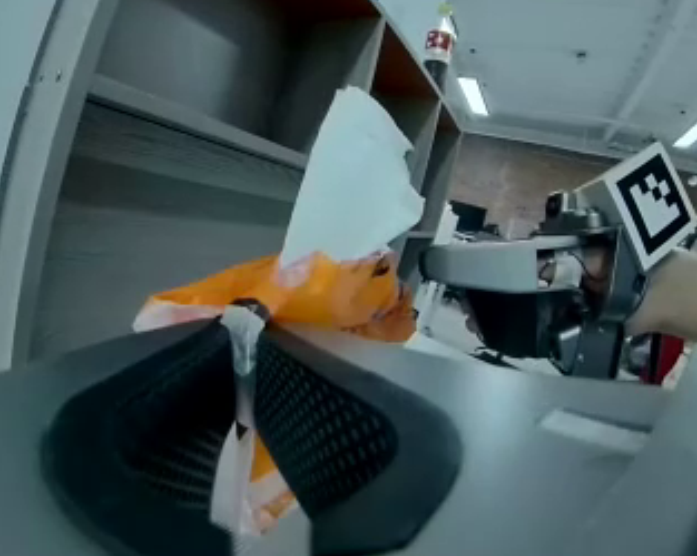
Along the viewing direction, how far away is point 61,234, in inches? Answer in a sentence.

Relative to the camera, point 61,234 sits at a depth of 9.4in.

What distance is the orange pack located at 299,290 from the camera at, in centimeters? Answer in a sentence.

In camera coordinates, the orange pack located at 299,290 has a depth of 11.9cm.

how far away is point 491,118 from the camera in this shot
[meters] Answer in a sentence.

Point 491,118 has a depth from the camera of 4.972m.

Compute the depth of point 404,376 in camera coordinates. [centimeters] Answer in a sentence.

Point 404,376 lies at roughly 8.4cm from the camera.

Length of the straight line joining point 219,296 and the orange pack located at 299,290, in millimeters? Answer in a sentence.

The distance separating point 219,296 and the orange pack located at 299,290 is roughly 28mm.

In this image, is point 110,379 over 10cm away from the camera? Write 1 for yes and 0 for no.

0

